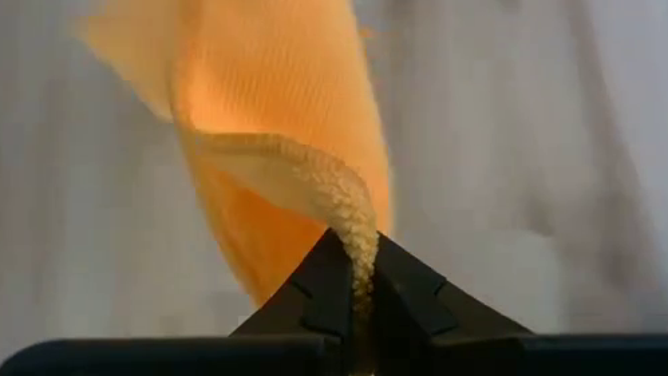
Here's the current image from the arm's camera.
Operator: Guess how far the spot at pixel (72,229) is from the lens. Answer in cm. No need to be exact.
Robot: 28
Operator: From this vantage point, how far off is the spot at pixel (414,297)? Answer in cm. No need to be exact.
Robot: 7
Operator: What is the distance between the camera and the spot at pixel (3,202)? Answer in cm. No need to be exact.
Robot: 29
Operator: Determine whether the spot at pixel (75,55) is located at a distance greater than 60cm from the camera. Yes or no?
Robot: no
